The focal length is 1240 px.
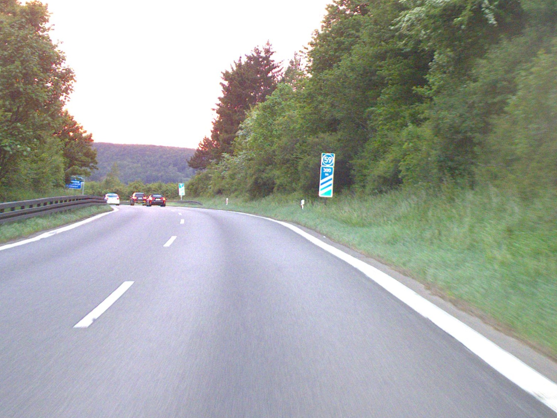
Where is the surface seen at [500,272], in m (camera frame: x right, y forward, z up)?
(3.04, 16.92, -0.86)

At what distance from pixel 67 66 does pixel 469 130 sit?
2688cm

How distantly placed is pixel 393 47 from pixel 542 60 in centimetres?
2093

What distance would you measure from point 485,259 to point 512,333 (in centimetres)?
777

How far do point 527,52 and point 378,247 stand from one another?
38.9 feet

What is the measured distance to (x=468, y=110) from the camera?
3706 centimetres

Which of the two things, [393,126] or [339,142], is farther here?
[339,142]

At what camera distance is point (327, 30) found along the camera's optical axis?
75485 mm

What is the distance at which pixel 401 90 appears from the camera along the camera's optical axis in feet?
194

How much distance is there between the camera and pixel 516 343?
1207cm

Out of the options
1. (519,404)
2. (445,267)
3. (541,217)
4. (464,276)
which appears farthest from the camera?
(541,217)

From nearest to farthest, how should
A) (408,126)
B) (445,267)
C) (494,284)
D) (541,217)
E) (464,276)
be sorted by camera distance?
1. (494,284)
2. (464,276)
3. (445,267)
4. (541,217)
5. (408,126)

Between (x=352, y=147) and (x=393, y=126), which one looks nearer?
(x=393, y=126)

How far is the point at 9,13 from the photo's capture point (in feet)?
184

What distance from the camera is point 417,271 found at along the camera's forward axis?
2040 centimetres

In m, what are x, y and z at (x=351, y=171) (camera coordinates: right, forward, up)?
(4.30, 73.04, 2.22)

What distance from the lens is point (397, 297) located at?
54.0 ft

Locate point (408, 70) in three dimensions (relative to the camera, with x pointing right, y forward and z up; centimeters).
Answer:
(592, 5630, 628)

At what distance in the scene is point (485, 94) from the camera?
3712 centimetres

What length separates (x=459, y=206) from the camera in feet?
108

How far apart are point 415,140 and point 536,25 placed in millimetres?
10564

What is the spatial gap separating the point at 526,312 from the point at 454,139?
25.9 meters

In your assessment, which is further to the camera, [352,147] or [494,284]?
[352,147]
